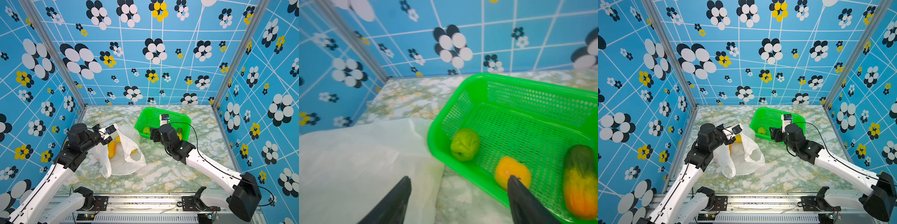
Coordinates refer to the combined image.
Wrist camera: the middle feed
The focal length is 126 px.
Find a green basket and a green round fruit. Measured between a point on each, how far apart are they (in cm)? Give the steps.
Green basket: at (541, 85), depth: about 30.2 cm
Green round fruit: at (464, 144), depth: about 28.9 cm
Offset in the image plane: about 22.3 cm
Depth offset = 30.2 - 28.9 = 1.3 cm
Total distance = sqrt(offset in the image plane^2 + depth offset^2) = sqrt(22.3^2 + 1.3^2) = 22.3 cm
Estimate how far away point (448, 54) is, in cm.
54.2
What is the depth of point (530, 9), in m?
0.36
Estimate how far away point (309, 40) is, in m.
0.48
